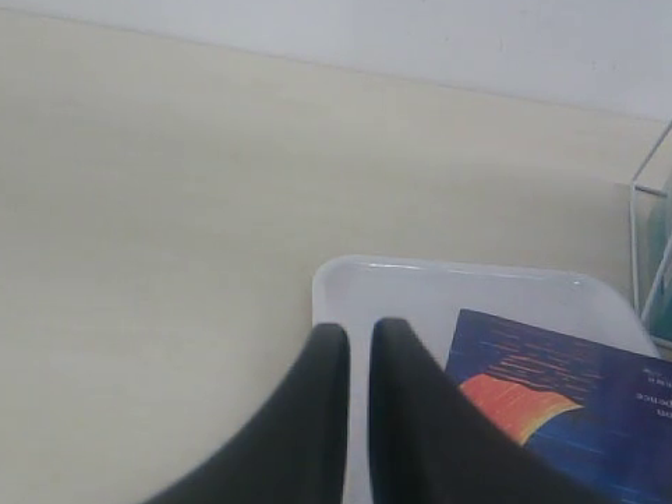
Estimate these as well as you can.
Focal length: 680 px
Between the spot at pixel (563, 28) and the tray at (391, 284), which is at greater depth? The spot at pixel (563, 28).
Can you estimate how far the spot at pixel (264, 126) is from the spot at pixel (625, 52)? Give it in cm. Approximately 35.1 centimetres.
Estimate how far from the lens the spot at pixel (264, 126) is. Give it in cm. Approximately 55.2 centimetres.
How far would I have to move to get from the spot at pixel (272, 228) to the tray at (391, 284) in a straight line? Give it in cm. Approximately 8.8 centimetres.
